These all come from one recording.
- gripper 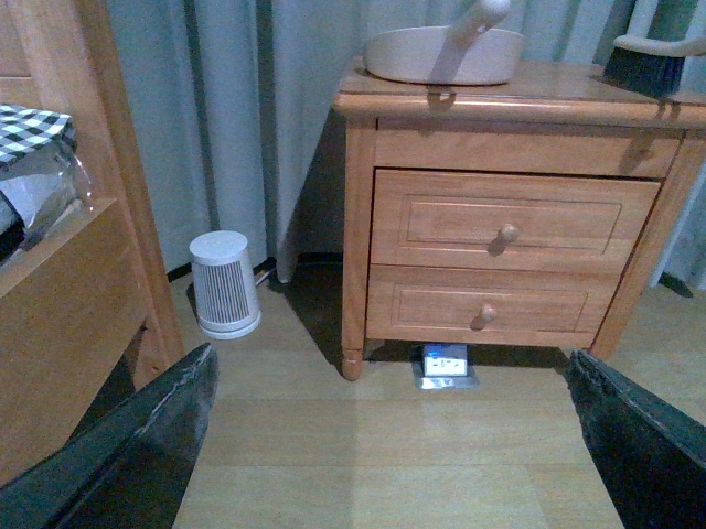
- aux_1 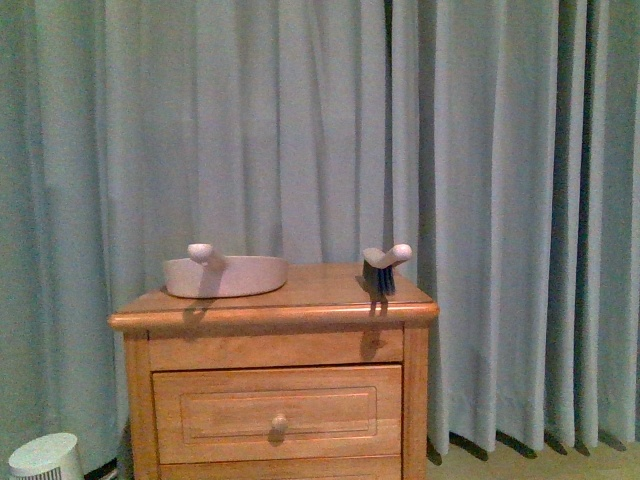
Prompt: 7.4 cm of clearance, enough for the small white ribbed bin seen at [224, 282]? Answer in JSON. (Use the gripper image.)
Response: {"value": false}

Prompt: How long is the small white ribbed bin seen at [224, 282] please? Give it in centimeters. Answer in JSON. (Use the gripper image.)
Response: {"value_cm": 22.0}

